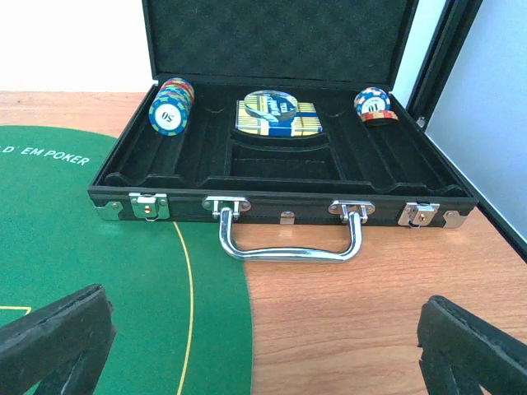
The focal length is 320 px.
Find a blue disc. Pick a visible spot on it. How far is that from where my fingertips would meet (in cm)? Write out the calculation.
Where the fingertips would meet: pixel (267, 311), depth ~ 9.5 cm
Blue disc: pixel (372, 99), depth ~ 37.1 cm
Ahead = object depth - fingertip depth = 37.1 - 9.5 = 27.6 cm
Right of the fingertips ~ 12.4 cm
Down from the fingertips ~ -14.7 cm
Straight-line distance = sqrt(ahead**2 + right**2 + down**2) = sqrt(27.6**2 + 12.4**2 + (-14.7)**2) = 33.6 cm
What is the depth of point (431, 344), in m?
0.088
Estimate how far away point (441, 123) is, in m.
0.453
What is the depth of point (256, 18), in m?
0.354
